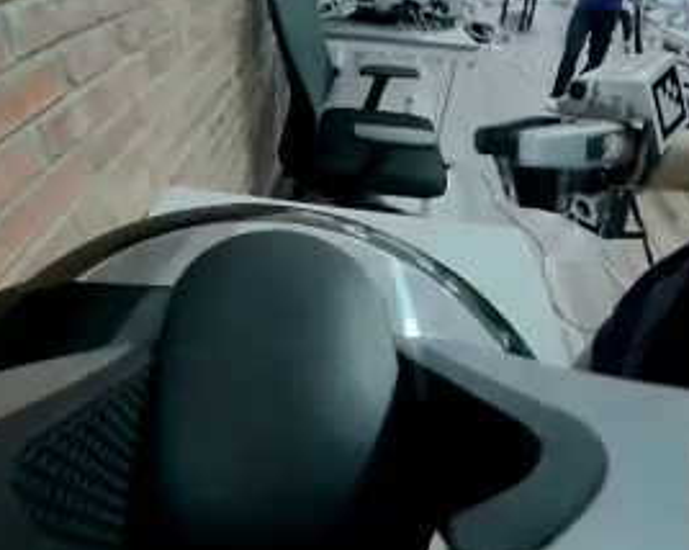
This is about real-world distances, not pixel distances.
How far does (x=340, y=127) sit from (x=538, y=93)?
2.46 m

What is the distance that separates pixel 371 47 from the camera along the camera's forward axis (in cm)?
136.0

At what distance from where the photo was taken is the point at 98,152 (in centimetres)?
40.9

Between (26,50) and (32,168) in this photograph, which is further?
(32,168)

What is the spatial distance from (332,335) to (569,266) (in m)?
1.78

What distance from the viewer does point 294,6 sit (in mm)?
927

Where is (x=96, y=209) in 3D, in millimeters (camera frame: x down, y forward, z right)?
(-70, 432, -317)

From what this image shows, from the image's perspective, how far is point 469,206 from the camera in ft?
5.99

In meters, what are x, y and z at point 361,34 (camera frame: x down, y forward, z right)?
(-0.937, 1.342, 0.097)

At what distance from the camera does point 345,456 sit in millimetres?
102

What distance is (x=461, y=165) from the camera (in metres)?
2.05

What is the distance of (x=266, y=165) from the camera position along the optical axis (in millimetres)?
1417

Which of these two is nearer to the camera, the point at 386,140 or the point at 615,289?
the point at 386,140

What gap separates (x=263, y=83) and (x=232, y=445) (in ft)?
4.27

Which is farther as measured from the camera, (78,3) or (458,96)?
(458,96)

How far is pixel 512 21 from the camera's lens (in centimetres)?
408.8

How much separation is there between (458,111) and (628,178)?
2511 mm
